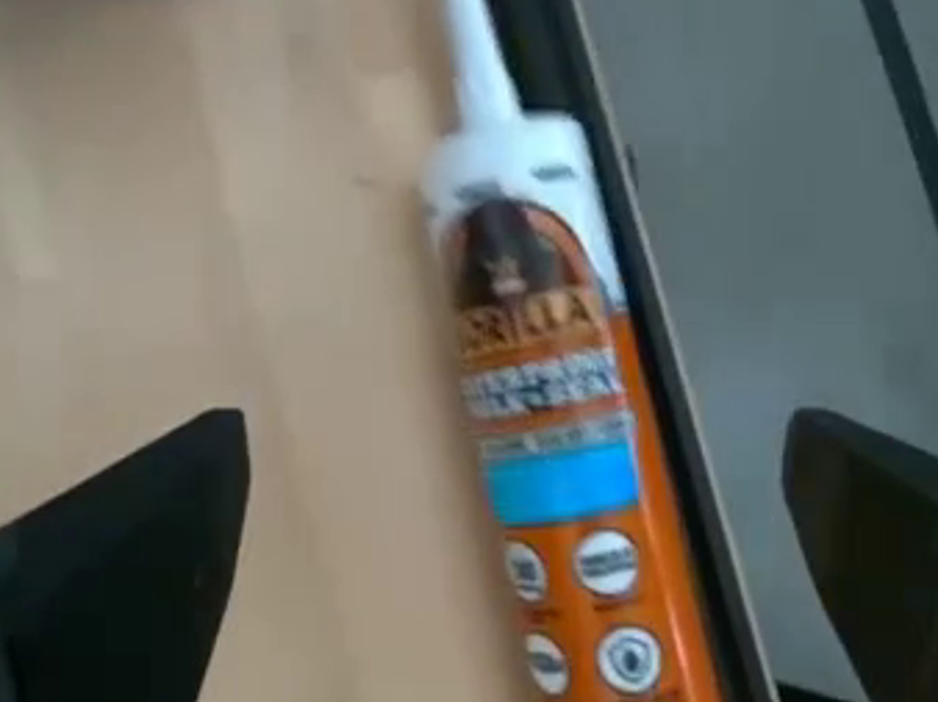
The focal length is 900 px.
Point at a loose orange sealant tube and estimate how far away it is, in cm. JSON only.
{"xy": [561, 548], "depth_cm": 22.9}
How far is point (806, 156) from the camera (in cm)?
141.1
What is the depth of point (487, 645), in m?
0.26
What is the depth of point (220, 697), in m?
0.23
